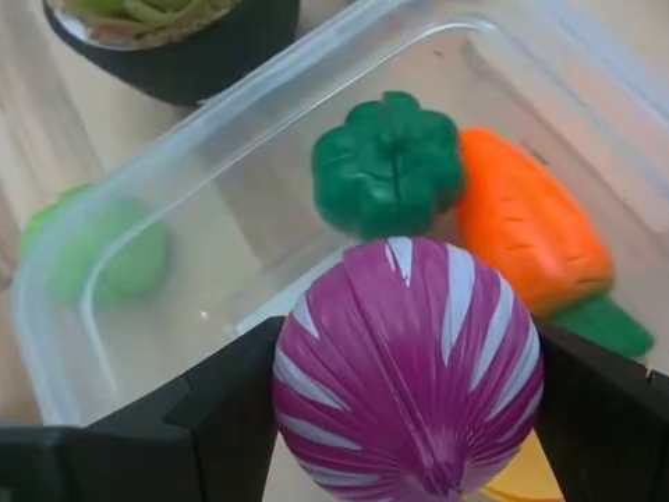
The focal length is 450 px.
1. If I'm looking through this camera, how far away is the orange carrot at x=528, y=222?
5.1 inches
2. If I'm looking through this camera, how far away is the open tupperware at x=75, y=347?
7.7 inches
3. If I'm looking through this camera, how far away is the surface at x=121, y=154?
8.9 inches
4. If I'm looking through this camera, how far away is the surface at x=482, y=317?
2.9 inches
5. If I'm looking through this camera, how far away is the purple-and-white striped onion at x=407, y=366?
2.8 inches
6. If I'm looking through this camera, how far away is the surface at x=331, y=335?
3.0 inches
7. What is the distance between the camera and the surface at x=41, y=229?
7.2 inches
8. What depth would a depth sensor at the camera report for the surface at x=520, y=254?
5.1 inches
